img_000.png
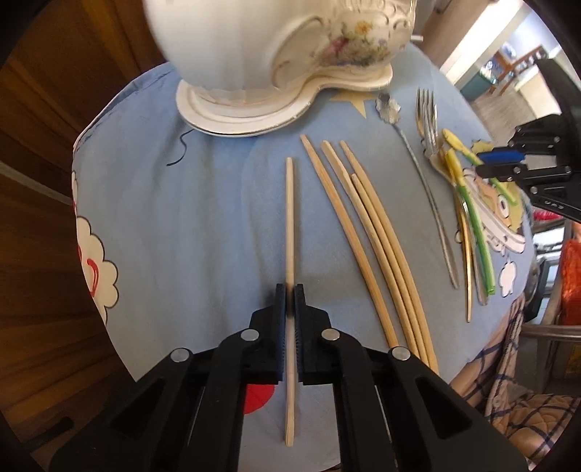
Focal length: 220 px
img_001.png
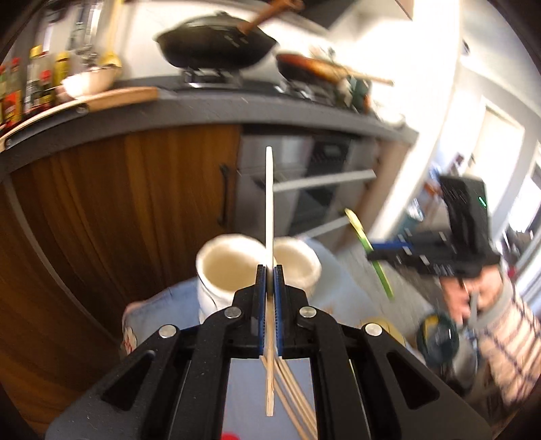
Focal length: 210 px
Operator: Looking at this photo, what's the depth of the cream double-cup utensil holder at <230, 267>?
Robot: About 0.242 m from the camera.
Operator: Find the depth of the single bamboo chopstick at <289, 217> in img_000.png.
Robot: Around 0.135 m.
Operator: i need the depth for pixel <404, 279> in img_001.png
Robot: I'd estimate 1.178 m.
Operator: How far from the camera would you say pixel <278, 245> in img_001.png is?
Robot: It's about 0.298 m away.
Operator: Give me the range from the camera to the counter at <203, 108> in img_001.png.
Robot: 0.280 m.
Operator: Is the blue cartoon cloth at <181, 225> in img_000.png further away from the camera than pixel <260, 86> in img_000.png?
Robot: Yes
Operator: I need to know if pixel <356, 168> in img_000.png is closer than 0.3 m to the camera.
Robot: Yes
